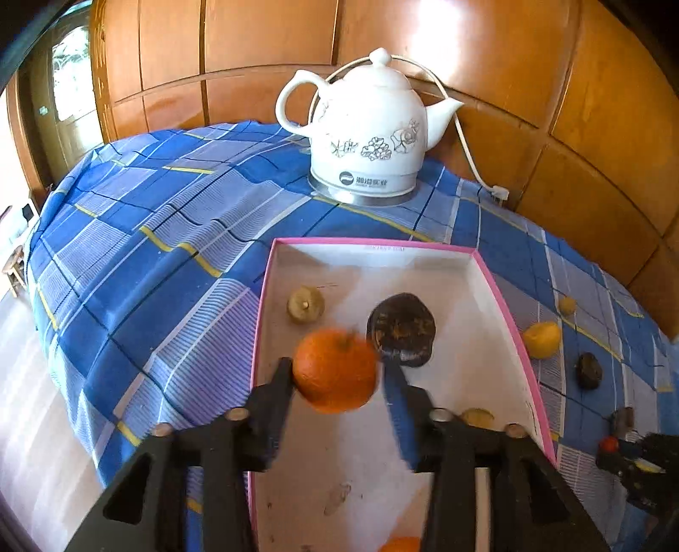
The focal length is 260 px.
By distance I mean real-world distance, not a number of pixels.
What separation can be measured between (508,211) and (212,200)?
17.85 inches

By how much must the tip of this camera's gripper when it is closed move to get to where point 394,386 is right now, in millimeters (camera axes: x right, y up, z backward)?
(21, 2, 40)

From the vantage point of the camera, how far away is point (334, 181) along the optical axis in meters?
0.294

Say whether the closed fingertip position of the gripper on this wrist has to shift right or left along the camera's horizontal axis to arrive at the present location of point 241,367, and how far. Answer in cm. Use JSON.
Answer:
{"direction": "left", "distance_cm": 6.5}

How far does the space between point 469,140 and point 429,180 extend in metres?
0.112

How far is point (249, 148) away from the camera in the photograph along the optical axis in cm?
40.9

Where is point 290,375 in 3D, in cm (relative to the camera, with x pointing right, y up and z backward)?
(-1.9, -3.1, -9.8)

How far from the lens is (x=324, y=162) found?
11.17 inches

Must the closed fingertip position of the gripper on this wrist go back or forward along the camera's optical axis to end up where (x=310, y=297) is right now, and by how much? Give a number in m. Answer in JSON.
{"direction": "forward", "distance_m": 0.046}

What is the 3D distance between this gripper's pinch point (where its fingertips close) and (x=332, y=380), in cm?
4.3

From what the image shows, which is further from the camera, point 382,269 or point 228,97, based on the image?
point 228,97

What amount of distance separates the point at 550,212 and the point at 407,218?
32.5cm

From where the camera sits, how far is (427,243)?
0.718 ft

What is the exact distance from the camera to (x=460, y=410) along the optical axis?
0.511 feet

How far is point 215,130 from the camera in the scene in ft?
1.596

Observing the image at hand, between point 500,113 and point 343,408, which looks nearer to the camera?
point 343,408

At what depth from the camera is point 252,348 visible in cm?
17.3

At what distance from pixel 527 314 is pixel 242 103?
0.685 m

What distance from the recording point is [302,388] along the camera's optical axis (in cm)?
9.2

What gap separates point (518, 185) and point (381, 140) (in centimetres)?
30.2

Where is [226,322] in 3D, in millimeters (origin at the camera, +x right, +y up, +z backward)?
(-79, -18, -173)

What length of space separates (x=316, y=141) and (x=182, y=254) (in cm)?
20.1

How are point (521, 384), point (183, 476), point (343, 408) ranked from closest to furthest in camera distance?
point (183, 476) → point (343, 408) → point (521, 384)

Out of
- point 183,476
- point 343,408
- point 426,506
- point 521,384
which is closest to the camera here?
point 183,476

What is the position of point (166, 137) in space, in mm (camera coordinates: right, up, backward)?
(-433, 401, -463)

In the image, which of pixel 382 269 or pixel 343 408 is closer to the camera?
pixel 343 408

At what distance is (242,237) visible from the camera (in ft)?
0.813
